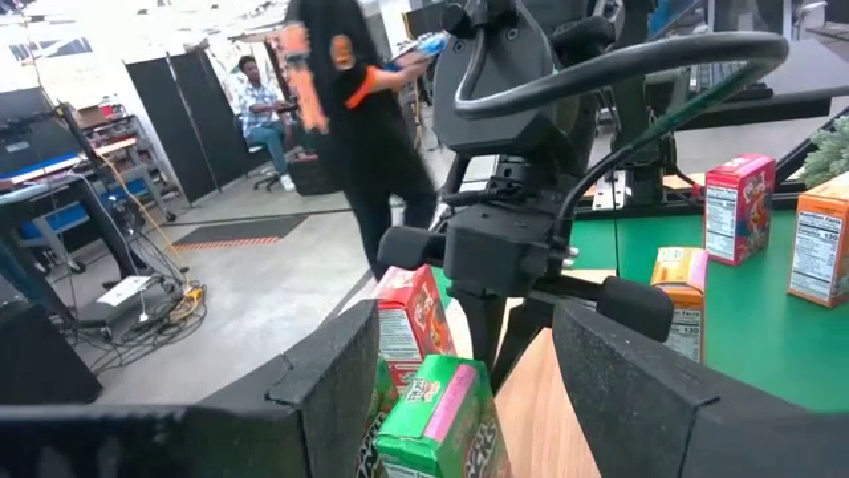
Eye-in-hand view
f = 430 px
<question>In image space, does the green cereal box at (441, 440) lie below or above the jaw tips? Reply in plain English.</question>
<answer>In the camera image, the green cereal box at (441, 440) is below the jaw tips.</answer>
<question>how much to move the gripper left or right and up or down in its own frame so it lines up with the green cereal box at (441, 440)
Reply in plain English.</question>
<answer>In the gripper frame, pointing the fingers straight at the green cereal box at (441, 440) calls for a shift of 0.004 m to the left and 0.123 m down.</answer>
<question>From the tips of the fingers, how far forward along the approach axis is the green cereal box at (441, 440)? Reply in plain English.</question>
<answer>Along the tool axis, the green cereal box at (441, 440) sits beyond the tool tip by 0.084 m.</answer>
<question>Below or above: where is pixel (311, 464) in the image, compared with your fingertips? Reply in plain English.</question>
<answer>In the image, pixel (311, 464) is below the fingertips.</answer>
